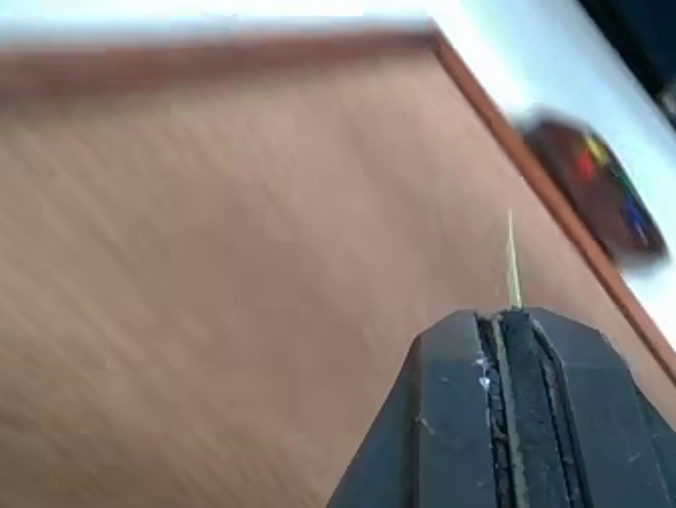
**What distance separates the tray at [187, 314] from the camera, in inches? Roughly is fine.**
Approximately 7 in.

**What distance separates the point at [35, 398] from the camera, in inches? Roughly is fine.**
Approximately 6 in.

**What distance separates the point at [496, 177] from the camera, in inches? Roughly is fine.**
Approximately 14 in.

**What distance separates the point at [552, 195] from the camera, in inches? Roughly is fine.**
Approximately 14 in.

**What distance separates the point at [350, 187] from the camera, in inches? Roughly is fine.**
Approximately 10 in.

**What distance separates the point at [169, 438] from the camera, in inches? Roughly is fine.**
Approximately 6 in.

